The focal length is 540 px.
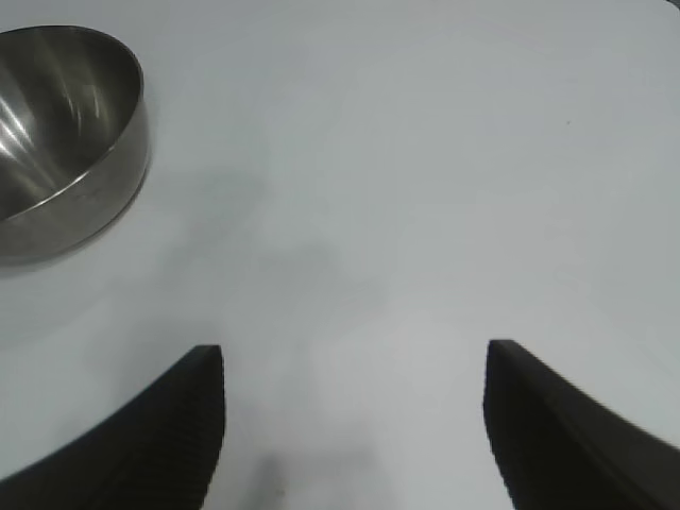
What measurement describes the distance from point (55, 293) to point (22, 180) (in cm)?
12.6

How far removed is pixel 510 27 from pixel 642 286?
1.052 ft

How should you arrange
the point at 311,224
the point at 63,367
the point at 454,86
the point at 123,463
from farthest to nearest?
the point at 454,86, the point at 311,224, the point at 63,367, the point at 123,463

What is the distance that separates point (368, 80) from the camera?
20.39 inches

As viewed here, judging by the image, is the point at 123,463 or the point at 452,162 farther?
the point at 452,162

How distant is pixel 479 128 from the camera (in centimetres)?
47.1

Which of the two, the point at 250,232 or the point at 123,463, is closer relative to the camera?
the point at 123,463

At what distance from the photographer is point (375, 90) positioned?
507mm

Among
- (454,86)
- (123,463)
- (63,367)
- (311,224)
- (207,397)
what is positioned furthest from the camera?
(454,86)

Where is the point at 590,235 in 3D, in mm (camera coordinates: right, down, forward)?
(178, -6, 396)

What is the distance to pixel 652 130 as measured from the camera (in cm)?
46.3

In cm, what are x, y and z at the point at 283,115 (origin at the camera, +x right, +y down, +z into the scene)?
(-5.4, -11.5, 48.9)

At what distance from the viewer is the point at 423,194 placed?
425 millimetres

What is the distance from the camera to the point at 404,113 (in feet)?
1.60

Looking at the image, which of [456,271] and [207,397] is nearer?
[207,397]

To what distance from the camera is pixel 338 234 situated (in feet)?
1.32

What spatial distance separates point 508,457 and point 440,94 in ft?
1.43

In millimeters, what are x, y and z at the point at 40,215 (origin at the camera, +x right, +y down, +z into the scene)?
(-182, -17, 331)

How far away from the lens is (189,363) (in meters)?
0.11

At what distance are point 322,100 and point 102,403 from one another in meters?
0.31

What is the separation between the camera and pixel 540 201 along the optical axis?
0.42 meters

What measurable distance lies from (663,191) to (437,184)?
17.1 cm

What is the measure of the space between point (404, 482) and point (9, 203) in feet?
1.19
